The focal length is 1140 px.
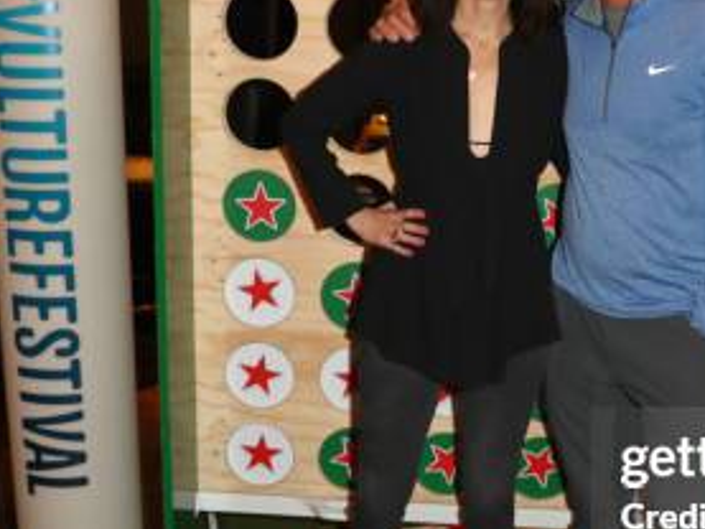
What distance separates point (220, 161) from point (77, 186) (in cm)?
28

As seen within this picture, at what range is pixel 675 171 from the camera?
1.78 metres

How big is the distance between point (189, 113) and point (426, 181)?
62 cm

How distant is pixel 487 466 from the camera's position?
199 centimetres

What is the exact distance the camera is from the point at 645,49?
1746 millimetres

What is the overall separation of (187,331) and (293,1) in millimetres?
707

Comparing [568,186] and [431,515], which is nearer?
[568,186]

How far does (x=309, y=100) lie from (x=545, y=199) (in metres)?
0.61

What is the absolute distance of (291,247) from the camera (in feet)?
7.84

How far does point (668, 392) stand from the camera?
6.15 ft

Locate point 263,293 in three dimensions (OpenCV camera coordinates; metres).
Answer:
(-0.18, 0.06, 2.42)

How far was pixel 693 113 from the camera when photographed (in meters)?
1.74

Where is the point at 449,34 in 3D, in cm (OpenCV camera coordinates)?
(16, -37, 187)

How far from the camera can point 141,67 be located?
5.60m

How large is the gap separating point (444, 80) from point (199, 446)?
1.09 m

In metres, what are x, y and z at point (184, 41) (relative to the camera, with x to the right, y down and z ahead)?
(-0.32, -0.42, 2.22)

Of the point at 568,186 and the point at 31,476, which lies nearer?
the point at 568,186

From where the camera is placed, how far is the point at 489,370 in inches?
74.7

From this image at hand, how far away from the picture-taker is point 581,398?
202cm

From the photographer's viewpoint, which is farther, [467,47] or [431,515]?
[431,515]

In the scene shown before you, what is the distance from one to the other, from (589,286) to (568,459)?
1.18 ft
